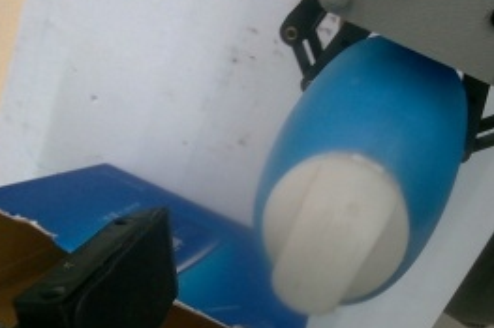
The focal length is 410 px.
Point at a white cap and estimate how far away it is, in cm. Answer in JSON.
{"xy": [335, 220], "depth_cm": 8.3}
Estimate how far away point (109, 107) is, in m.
0.40
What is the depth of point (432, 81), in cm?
11.3
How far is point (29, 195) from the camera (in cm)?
29.7
